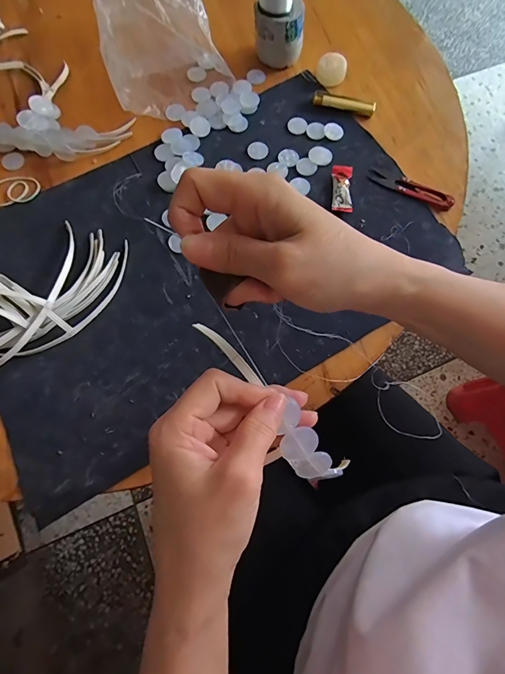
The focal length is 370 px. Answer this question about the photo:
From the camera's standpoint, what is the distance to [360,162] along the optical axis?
450 millimetres

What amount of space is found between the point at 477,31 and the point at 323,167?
1.651 metres

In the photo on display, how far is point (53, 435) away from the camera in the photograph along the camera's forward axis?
14.37 inches

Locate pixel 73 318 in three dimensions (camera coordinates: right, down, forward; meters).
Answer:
(-0.181, -0.018, 0.391)

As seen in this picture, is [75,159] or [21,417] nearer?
[21,417]

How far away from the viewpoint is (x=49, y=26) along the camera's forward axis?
1.801 ft

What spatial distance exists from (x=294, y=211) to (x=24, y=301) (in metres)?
0.319

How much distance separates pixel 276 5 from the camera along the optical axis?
0.445 meters

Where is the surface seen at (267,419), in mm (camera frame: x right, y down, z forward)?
(9, 46, 206)

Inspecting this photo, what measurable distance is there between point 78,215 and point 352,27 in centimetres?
47.0

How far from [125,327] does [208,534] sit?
0.269 metres

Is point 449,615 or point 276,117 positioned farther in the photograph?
point 276,117

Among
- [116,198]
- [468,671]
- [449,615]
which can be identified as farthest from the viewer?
[116,198]

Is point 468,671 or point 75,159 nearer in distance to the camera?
point 468,671

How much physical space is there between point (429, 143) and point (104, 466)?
52.6 centimetres

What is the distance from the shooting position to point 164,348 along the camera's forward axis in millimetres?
387

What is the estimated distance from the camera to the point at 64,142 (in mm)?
459

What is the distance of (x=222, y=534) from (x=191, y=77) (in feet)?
1.810

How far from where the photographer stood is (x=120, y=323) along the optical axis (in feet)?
1.308

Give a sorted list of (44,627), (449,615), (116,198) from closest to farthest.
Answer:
(449,615) → (116,198) → (44,627)

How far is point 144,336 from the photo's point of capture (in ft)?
1.289

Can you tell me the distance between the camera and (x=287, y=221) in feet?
0.565

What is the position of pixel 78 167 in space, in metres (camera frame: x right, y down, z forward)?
(-0.212, -0.208, 0.469)
